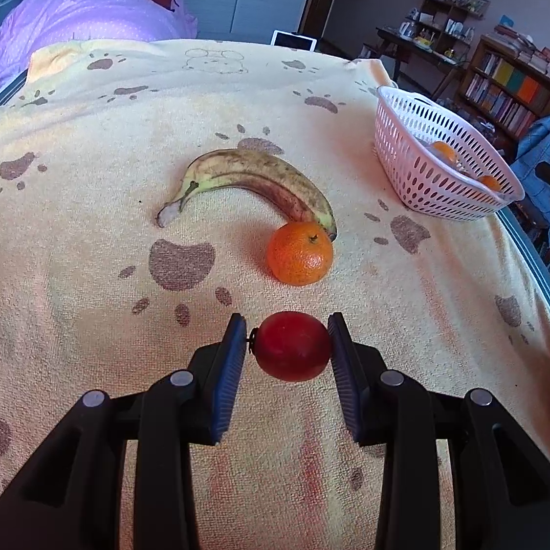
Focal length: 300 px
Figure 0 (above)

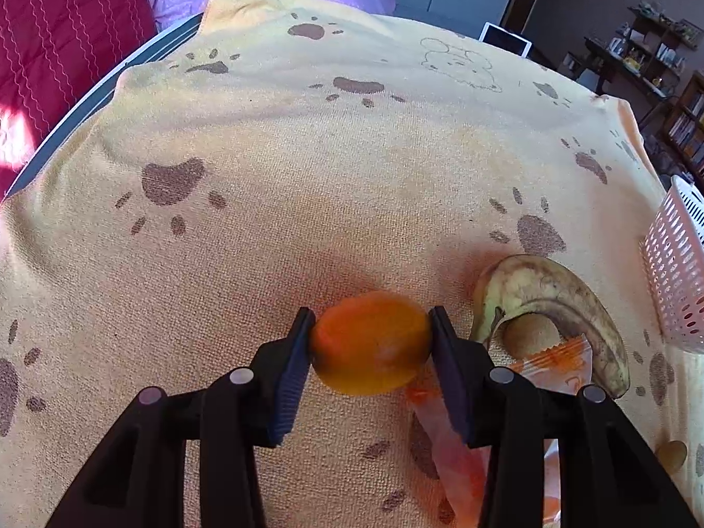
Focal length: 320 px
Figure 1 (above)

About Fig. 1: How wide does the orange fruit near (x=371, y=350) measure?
roughly 4.1 centimetres
